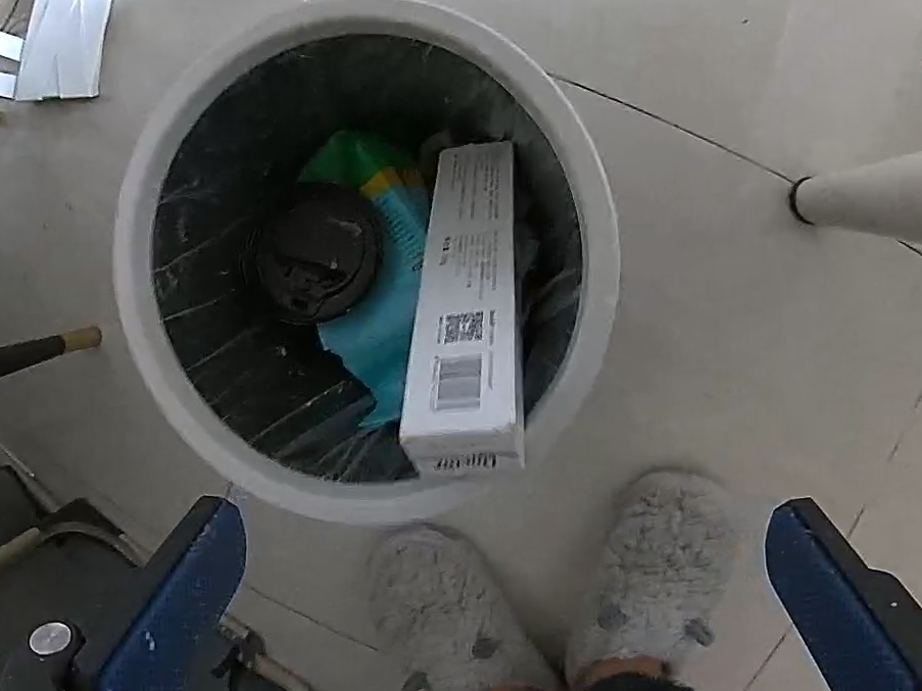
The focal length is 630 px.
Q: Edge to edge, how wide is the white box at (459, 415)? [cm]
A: 4.6cm
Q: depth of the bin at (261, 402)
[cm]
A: 32.5cm
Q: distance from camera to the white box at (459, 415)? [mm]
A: 247mm
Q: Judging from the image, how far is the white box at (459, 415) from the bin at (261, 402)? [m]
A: 0.139m
